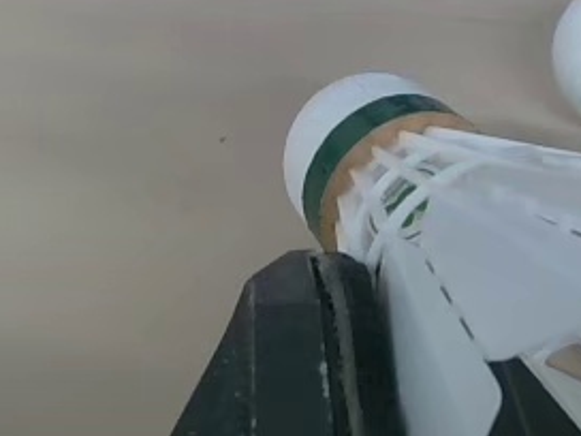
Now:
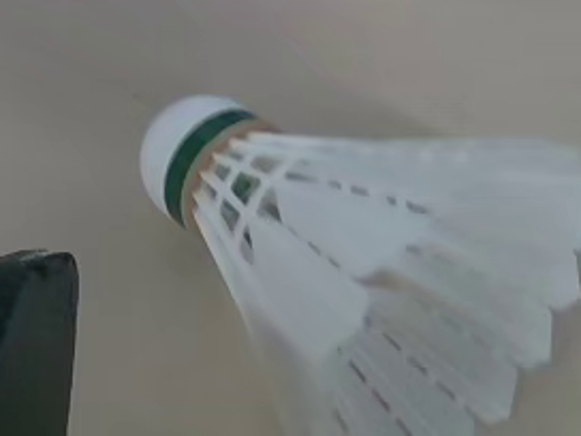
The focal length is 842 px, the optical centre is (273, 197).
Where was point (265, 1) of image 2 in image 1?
out of view
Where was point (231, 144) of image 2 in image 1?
out of view
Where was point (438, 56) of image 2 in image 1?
out of view
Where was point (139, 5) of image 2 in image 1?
out of view
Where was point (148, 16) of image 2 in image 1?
out of view
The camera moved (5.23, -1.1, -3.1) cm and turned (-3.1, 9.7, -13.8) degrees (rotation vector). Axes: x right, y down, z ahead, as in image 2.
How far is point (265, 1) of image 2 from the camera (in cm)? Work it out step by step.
In image 1: out of view, so can't triangulate
Estimated depth ≈ 21.3 cm
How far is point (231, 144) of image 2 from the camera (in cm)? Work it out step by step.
In image 1: out of view, so can't triangulate
Estimated depth ≈ 15.0 cm
